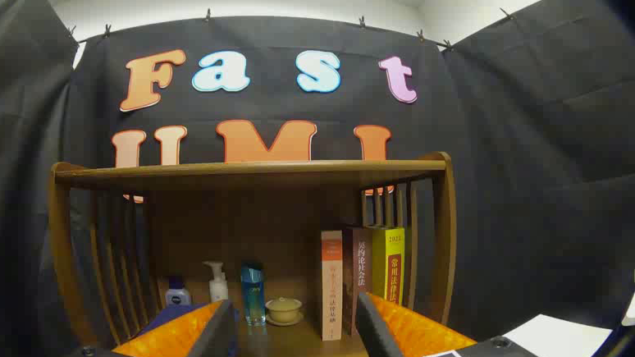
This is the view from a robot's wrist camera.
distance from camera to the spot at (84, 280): 26 inches
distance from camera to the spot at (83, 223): 29 inches
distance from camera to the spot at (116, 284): 14 inches
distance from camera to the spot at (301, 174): 14 inches
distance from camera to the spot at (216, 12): 43 inches
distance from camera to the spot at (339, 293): 19 inches
